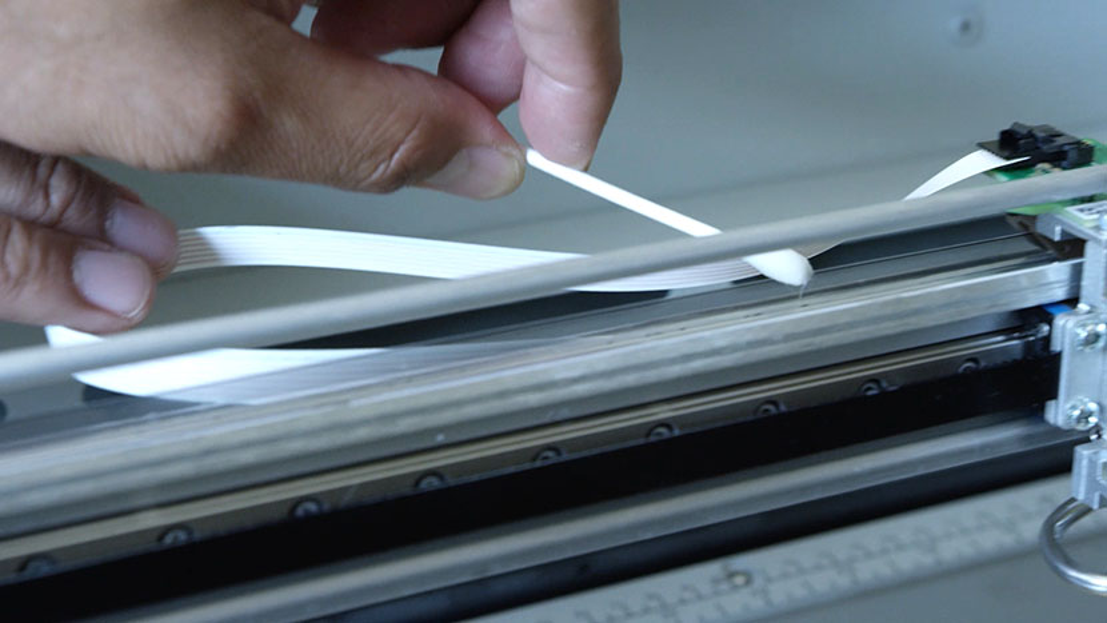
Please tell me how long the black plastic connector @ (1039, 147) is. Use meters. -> approx. 0.027 m
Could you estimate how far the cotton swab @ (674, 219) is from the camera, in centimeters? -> approx. 36.9 cm
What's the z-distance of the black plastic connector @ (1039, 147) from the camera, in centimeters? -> approx. 38.9 cm
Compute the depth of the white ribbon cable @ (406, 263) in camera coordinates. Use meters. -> approx. 0.378 m
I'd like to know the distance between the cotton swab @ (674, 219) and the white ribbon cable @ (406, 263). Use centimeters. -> approx. 6.1 cm
